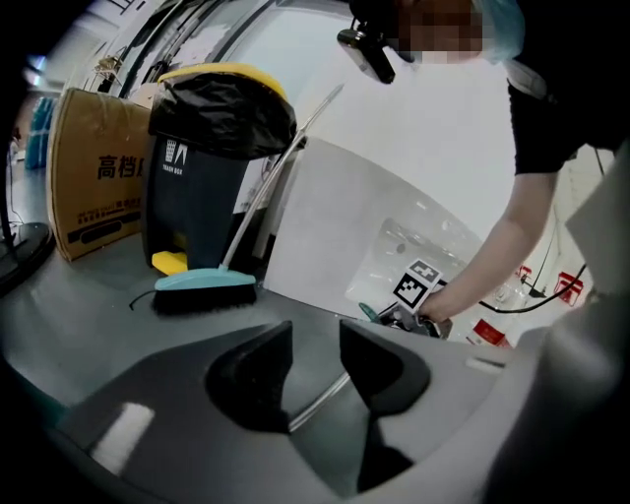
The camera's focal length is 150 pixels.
Input: Quick sanity check: the point at (x=412, y=312) more than 3.9 inches out from the camera?
Output: Yes.
Input: Locate the broom and estimate the distance from the camera (inches).
Output: (x=205, y=286), 12.4 inches
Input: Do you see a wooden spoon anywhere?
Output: No.
Input: Give a pixel on the trash bin, and its distance along the optical axis in inches.
Output: (x=197, y=196), 9.9 inches
Input: Is the point at (x=400, y=216) out past 7 inches from the camera?
Output: Yes.
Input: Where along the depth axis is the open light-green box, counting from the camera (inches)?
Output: Can't see any open light-green box.
